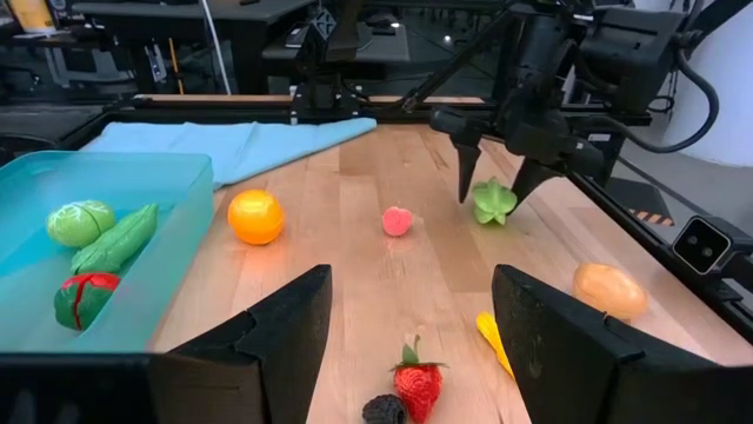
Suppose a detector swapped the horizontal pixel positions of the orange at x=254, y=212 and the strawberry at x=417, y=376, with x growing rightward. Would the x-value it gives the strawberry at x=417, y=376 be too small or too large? too small
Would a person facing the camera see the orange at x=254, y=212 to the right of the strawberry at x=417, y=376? yes
